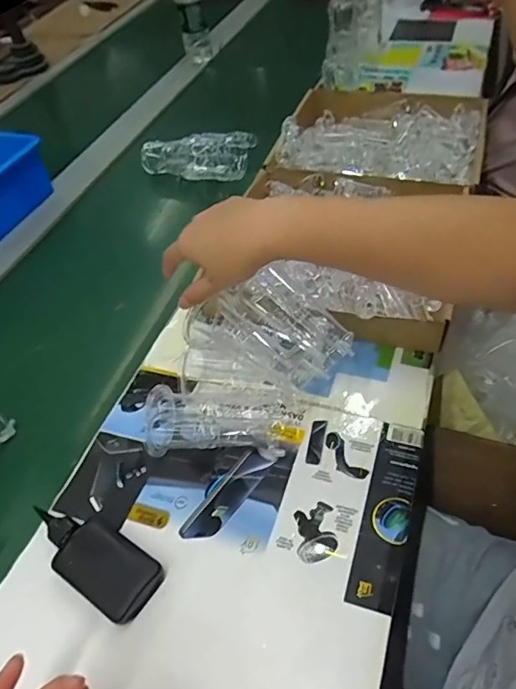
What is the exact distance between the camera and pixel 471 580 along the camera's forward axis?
1.585ft

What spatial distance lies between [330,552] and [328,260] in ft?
0.835

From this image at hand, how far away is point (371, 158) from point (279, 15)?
3.716 feet

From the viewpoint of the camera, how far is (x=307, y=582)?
40.1 cm

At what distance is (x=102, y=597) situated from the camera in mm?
401

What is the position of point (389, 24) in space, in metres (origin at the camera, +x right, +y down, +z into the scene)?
(0.400, -0.953, 1.458)

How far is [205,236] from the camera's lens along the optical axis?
0.402m

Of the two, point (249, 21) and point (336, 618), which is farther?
point (249, 21)

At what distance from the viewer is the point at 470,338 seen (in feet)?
2.385

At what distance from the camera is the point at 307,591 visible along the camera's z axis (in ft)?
1.303

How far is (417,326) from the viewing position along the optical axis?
1.708 ft

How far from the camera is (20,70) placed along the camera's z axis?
132.2cm

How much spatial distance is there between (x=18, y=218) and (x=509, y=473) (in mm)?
858

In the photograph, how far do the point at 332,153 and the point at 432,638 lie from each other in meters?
0.655

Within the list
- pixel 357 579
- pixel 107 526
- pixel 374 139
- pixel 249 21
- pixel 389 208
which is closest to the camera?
pixel 389 208

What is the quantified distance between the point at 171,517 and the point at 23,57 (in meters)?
1.343

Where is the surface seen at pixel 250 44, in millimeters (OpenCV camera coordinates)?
(-17, -962, 1597)

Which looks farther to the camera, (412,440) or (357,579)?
(412,440)

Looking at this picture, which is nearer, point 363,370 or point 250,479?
point 250,479

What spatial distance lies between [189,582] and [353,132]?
28.08 inches

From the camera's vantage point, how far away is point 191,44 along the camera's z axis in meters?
1.201

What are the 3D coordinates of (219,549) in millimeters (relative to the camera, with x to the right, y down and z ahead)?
(-35, 188, 430)

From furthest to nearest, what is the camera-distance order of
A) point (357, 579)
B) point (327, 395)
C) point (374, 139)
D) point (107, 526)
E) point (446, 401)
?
point (374, 139) → point (446, 401) → point (327, 395) → point (107, 526) → point (357, 579)
